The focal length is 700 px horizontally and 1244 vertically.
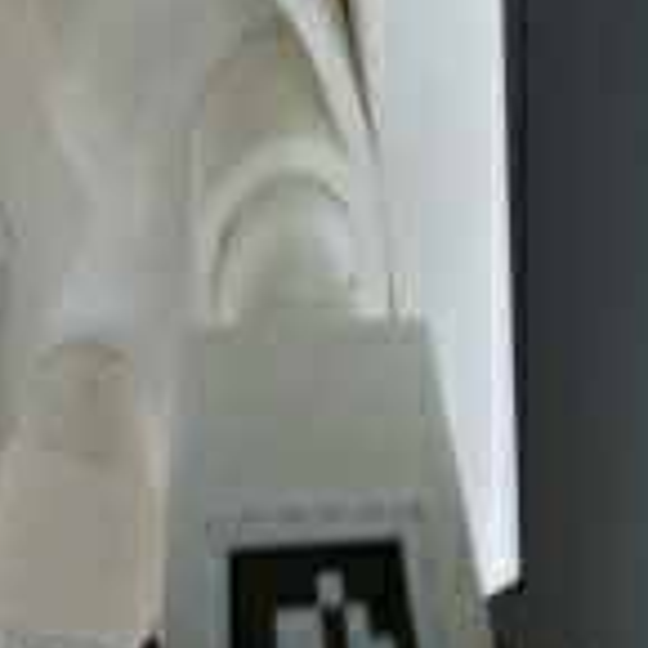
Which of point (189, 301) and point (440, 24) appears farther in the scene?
point (189, 301)

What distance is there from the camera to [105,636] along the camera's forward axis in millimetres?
125

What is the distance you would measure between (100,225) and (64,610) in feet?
0.140

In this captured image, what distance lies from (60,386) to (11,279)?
0.057m

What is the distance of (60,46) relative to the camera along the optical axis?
12.3cm

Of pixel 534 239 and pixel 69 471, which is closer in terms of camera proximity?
pixel 69 471

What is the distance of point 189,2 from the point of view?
0.123m

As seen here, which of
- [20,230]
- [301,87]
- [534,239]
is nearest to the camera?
[20,230]

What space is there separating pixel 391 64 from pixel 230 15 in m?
0.032

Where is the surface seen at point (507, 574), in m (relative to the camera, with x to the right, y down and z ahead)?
(0.042, 0.032, 0.164)

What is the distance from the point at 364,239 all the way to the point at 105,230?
55 mm

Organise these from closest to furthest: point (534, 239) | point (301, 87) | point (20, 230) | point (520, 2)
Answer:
point (20, 230), point (301, 87), point (520, 2), point (534, 239)

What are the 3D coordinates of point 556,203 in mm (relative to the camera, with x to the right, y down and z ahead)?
(53, -15, 165)

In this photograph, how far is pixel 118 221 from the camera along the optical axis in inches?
5.47

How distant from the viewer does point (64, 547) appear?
126 millimetres

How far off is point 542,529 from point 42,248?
0.520ft

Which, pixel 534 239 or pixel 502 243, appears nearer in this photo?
pixel 502 243

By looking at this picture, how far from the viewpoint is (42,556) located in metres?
0.123

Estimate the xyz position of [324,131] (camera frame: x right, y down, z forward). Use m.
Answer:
(0.000, -0.017, 0.114)

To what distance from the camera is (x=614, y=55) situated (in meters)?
0.152

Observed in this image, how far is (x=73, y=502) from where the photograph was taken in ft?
0.425

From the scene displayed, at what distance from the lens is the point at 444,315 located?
129 mm

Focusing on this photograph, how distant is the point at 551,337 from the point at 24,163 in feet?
0.427
